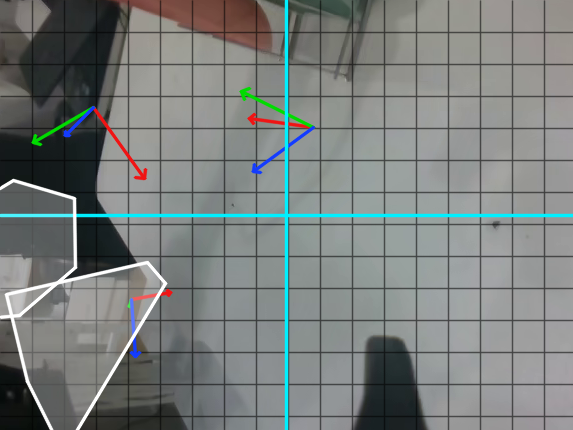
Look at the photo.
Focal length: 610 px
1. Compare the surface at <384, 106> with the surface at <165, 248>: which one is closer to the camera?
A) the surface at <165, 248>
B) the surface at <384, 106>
B
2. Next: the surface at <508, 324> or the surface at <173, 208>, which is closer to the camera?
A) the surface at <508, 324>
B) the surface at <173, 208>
A
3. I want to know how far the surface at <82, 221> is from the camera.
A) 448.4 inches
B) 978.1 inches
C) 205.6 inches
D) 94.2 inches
D
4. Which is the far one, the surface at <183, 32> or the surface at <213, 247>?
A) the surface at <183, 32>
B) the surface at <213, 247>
A
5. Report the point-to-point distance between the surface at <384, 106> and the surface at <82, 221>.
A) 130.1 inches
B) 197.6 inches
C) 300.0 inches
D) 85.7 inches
D
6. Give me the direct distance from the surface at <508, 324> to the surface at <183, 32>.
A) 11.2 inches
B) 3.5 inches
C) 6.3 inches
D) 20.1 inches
D
